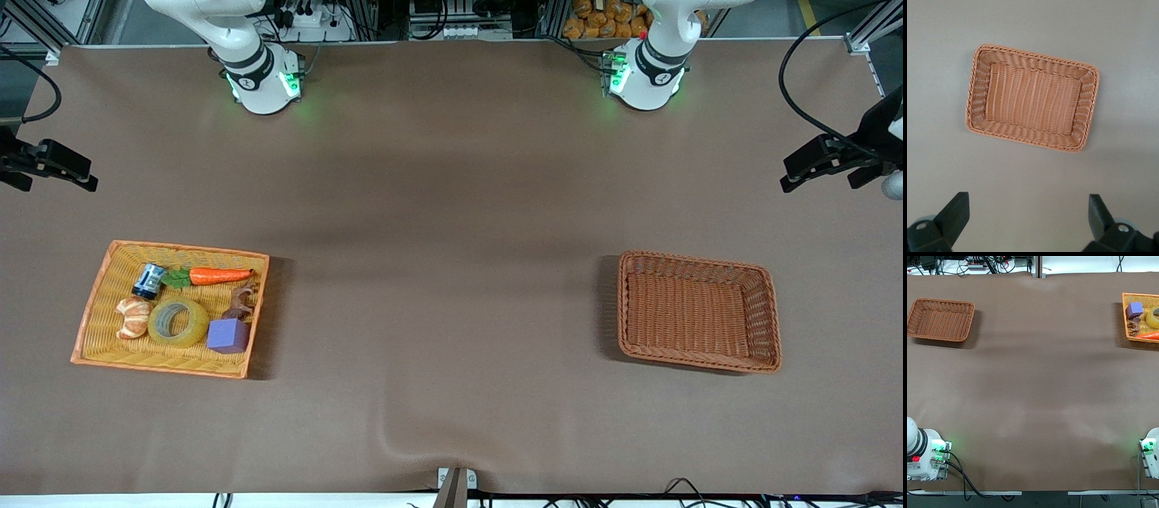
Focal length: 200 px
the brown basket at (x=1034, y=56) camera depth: 0.546 m.
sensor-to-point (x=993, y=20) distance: 0.593 m.
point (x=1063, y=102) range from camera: 0.611 m.
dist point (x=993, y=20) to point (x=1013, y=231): 0.664 m.
